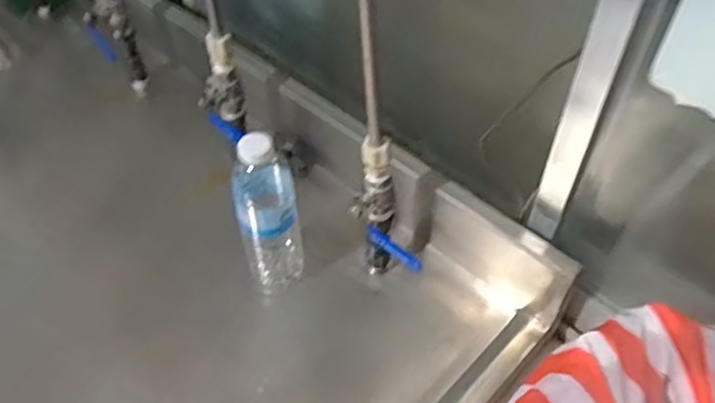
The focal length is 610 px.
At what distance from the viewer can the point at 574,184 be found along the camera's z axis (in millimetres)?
590

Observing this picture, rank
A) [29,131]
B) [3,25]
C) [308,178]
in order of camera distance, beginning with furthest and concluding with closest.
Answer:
[3,25], [29,131], [308,178]

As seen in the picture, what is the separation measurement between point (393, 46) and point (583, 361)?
624 millimetres

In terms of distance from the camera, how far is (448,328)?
2.215 ft

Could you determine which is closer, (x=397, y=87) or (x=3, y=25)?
(x=397, y=87)

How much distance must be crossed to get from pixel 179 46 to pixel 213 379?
1.685ft

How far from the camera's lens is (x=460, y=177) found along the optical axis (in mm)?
808

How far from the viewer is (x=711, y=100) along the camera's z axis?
457 mm

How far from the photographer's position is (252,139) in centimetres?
57.1

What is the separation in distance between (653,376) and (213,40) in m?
0.537

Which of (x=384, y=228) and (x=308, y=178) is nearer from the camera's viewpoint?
(x=384, y=228)

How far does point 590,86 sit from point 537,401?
25.6 cm

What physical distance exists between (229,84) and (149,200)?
226mm

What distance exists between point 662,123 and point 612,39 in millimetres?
131

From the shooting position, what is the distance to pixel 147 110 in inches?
37.46

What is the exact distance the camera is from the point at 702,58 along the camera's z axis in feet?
1.466

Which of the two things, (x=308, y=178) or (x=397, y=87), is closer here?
(x=308, y=178)

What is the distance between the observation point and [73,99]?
91.4 centimetres

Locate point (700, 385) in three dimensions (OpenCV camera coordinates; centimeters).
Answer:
(24.5, 13.2, 44.0)

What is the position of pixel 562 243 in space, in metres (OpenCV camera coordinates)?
(0.213, 0.044, 0.638)

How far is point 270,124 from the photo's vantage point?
840mm

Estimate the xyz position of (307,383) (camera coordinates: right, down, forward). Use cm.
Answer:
(-5.3, 19.3, 64.9)

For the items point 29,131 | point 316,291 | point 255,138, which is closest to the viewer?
point 255,138
